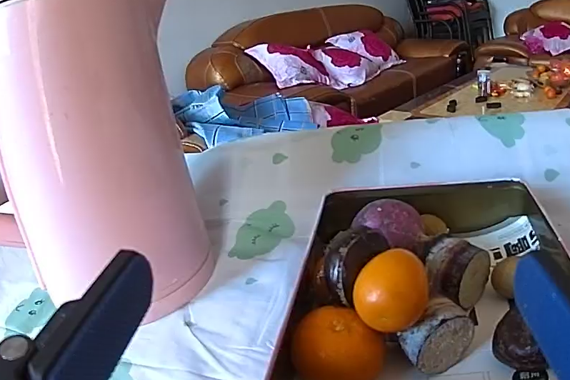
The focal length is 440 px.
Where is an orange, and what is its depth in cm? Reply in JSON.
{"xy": [389, 288], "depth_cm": 18.7}
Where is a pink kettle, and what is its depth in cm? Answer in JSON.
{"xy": [81, 133], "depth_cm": 22.7}
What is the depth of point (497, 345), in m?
0.19
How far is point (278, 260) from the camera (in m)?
0.31
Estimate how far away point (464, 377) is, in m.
0.19
